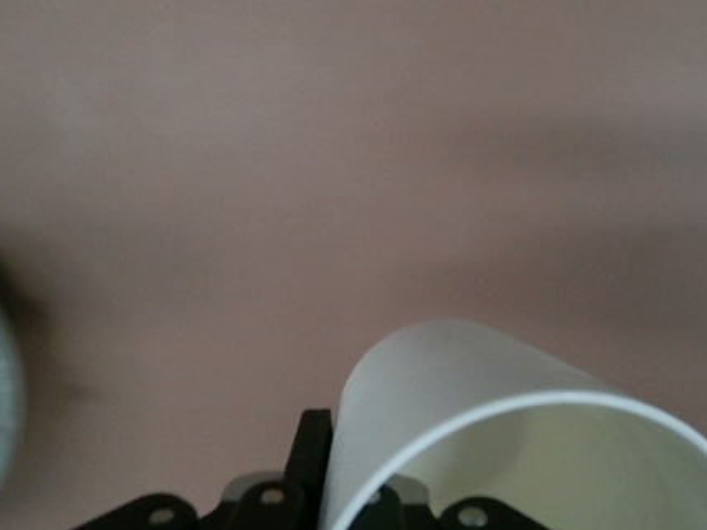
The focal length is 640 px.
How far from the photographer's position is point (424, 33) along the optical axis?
0.38 meters

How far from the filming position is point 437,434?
0.11 meters

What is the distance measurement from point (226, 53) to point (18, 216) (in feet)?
0.58

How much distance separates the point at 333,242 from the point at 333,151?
0.06 meters

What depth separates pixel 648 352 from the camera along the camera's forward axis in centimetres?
41.0

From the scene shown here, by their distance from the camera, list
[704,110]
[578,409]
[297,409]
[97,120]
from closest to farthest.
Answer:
[578,409]
[704,110]
[97,120]
[297,409]

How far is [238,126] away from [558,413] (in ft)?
0.91

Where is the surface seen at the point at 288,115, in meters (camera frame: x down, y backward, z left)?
(-0.093, -0.393, 0.040)

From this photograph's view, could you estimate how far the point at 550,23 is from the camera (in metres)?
0.37

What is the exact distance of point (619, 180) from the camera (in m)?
0.39

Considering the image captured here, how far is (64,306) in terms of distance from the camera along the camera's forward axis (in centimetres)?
43.3

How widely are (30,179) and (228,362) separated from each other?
0.18m

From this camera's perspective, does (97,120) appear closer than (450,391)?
No

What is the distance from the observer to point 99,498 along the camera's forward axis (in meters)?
0.46

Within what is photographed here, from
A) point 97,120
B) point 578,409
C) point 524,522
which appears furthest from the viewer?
point 97,120

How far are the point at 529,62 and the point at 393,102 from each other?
86mm

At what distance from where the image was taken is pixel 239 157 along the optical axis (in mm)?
401

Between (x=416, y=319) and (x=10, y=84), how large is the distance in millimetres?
299

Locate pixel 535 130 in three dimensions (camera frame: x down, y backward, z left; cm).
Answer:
(-8.3, -38.4, -11.3)

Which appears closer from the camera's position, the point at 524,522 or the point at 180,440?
the point at 524,522

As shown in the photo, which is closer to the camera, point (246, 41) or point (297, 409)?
point (246, 41)

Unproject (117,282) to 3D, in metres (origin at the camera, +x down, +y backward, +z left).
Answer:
(0.011, -0.426, 0.156)

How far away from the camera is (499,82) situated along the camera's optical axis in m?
0.38
